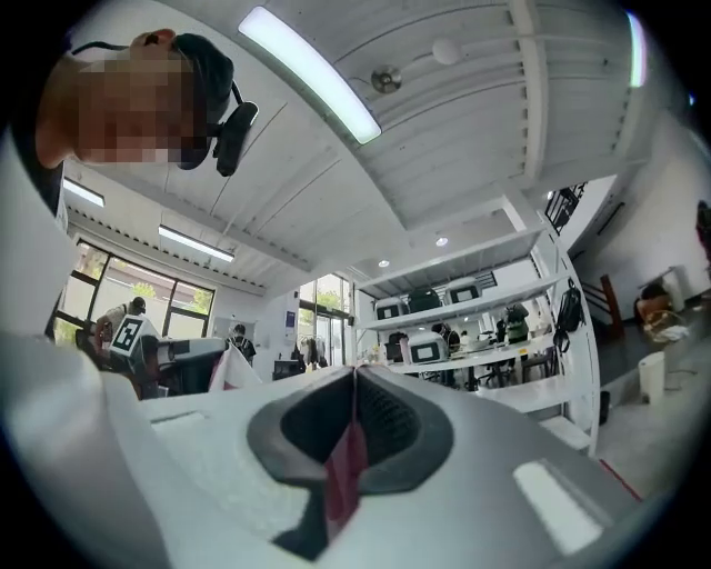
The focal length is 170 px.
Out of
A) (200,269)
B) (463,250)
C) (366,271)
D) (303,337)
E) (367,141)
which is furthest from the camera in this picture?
(366,271)

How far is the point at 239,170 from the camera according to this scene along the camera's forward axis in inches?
57.09

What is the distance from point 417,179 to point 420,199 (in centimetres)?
33.1

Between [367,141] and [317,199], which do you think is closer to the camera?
[367,141]

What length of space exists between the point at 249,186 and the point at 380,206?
5.306 feet

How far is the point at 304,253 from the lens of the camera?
3082mm

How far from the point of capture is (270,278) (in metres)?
3.925

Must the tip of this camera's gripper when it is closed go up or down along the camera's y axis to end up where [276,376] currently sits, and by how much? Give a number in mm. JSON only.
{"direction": "down", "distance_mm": 2207}

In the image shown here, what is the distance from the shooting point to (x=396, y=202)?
6.856ft

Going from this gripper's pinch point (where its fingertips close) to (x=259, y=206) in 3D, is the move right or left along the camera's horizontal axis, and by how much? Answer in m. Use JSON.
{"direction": "left", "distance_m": 1.268}

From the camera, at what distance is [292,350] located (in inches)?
185.00

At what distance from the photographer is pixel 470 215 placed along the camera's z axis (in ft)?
6.225

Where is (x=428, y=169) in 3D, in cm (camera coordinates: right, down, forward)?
(85.7, -134.1, 161.2)

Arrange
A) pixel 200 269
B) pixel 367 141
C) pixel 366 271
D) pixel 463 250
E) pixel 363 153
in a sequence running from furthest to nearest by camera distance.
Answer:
1. pixel 366 271
2. pixel 200 269
3. pixel 363 153
4. pixel 463 250
5. pixel 367 141

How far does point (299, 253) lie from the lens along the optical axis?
3072mm

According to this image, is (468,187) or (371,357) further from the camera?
(468,187)

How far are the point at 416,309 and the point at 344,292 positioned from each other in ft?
19.931

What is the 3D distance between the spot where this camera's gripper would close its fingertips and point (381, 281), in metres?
1.643

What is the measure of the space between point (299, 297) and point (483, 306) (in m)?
5.201

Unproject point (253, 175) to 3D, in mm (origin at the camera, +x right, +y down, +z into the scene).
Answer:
(-1144, -1268, 1546)

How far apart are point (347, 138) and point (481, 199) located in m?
1.790

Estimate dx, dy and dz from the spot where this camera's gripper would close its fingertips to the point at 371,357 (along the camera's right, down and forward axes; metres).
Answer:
(0.179, 0.642, 1.444)

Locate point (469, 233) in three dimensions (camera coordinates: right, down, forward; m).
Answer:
(3.628, -1.631, 4.541)

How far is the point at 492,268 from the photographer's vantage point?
1.563 m

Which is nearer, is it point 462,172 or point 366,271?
point 462,172

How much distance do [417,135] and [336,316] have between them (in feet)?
20.850

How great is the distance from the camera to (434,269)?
1550mm
